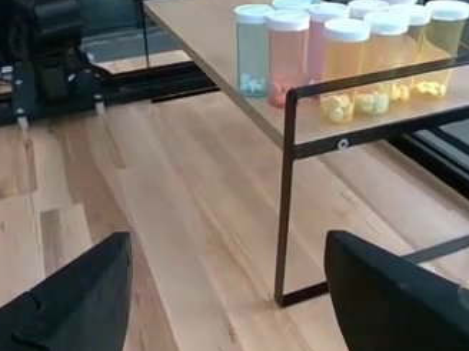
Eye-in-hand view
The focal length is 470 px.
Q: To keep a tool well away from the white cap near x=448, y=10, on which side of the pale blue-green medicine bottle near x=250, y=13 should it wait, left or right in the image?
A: Left.
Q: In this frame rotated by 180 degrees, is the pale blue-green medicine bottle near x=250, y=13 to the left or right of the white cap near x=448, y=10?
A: Right.
